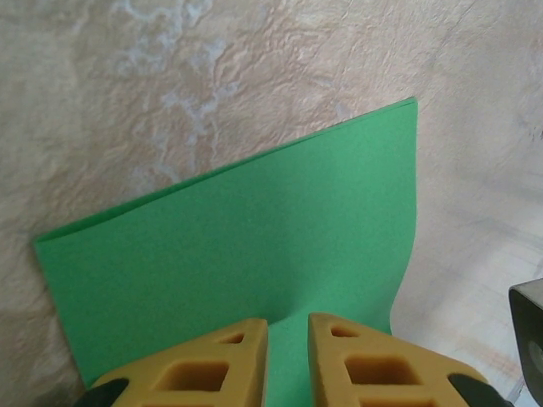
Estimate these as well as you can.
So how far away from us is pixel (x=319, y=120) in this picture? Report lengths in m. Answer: 0.084 m
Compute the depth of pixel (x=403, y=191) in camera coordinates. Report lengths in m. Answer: 0.117 m
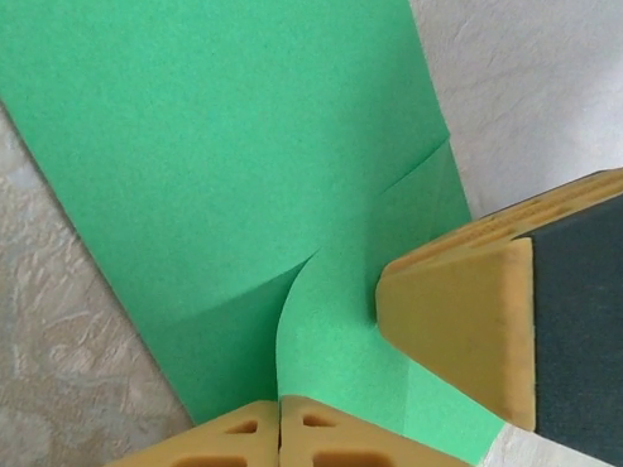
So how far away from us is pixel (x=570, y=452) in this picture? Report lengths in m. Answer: 0.203 m
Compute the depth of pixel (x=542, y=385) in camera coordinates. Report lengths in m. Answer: 0.091 m
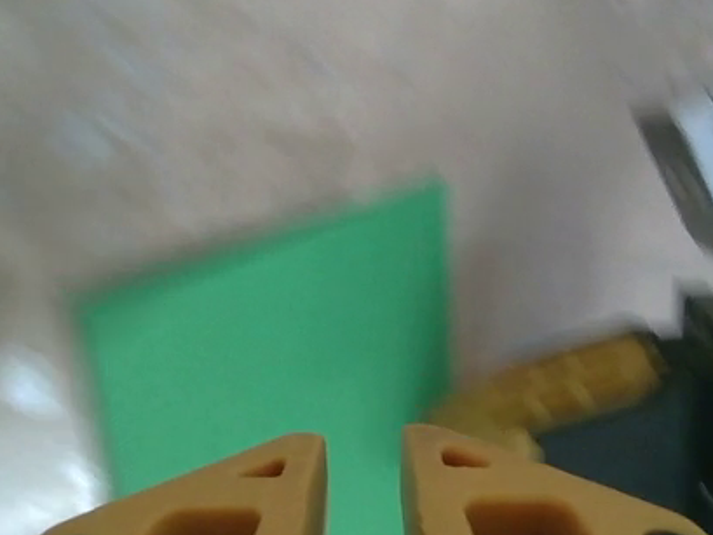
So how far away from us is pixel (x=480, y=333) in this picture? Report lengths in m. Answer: 0.199 m
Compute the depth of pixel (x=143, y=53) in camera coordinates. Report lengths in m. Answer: 0.110 m
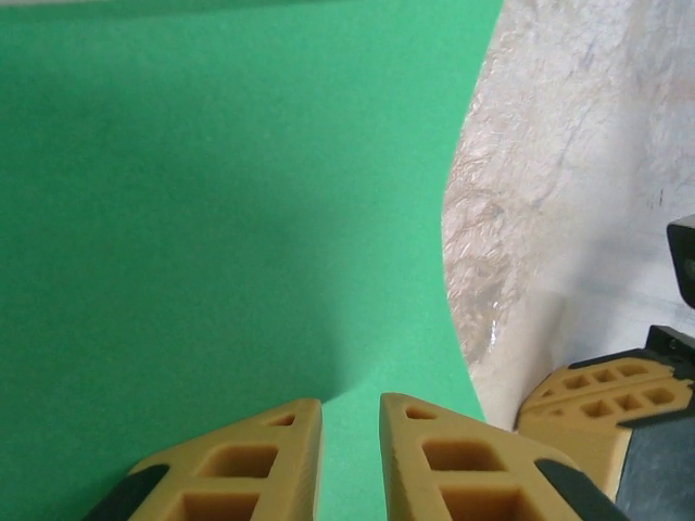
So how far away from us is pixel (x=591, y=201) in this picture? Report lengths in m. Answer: 0.175 m
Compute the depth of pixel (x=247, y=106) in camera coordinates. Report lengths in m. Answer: 0.067 m
